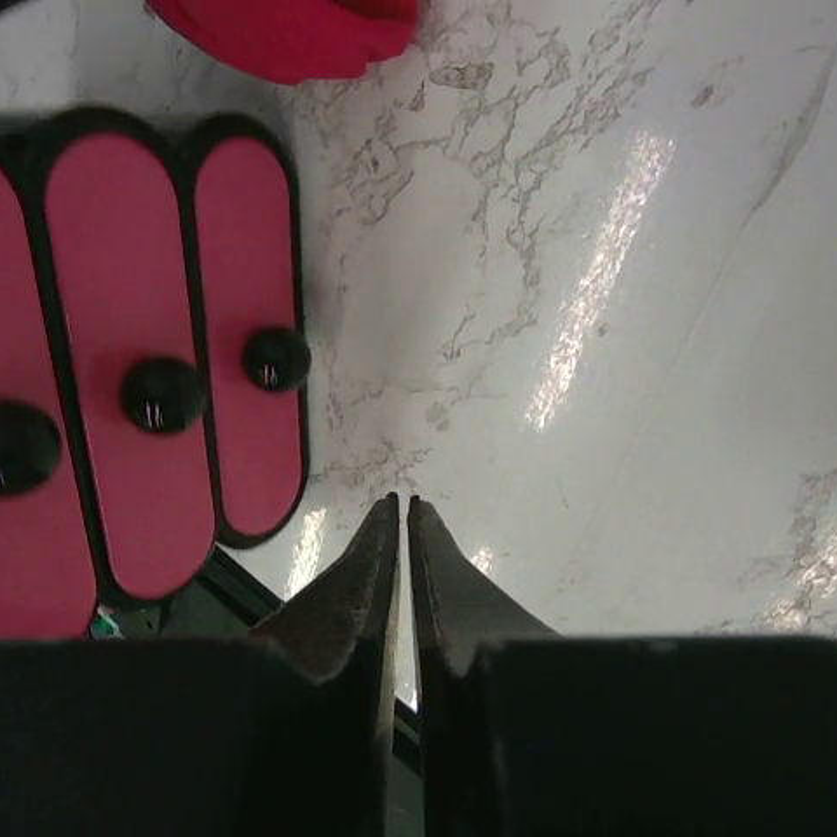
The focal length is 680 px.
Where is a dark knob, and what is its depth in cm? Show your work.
Location: (6, 445)
Edges: (6, 401), (6, 494)
Apparent size = 494 − 401 = 93 px
Actual size ≈ 2.8 cm
Depth = focal length × actual size / apparent size = 680 × 2.8 / 93 = 20.5 cm
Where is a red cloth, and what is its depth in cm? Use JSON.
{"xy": [288, 42], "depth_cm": 23.5}
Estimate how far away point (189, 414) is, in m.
0.252
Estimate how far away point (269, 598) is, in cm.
41.7
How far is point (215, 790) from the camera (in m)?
0.030
